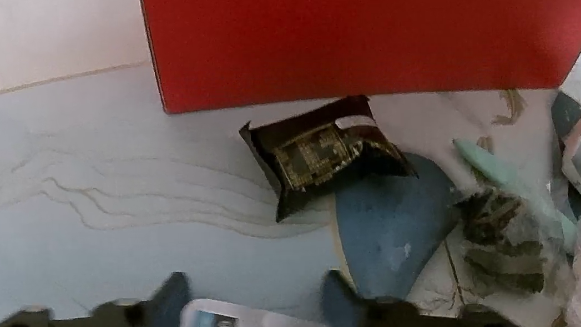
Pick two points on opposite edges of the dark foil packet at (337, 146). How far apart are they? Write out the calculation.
Physical size ≈ 5.5 cm
Opposite edges: (264, 172), (380, 131)
Size in the image = √((380 − 264)² + (172 − 131)²) = 123 px
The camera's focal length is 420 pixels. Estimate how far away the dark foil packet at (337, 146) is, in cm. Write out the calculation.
Distance from the camera = focal length × physical size ÷ size in the image = 420 × 5.5 ÷ 123 = 18.8 cm
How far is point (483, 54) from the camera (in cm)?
20.6
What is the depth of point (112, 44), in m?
0.265
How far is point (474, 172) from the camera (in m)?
0.196
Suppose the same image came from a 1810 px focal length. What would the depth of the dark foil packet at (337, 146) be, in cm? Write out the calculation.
Distance from the camera = focal length × physical size ÷ size in the image = 1810 × 5.5 ÷ 123 = 80.9 cm
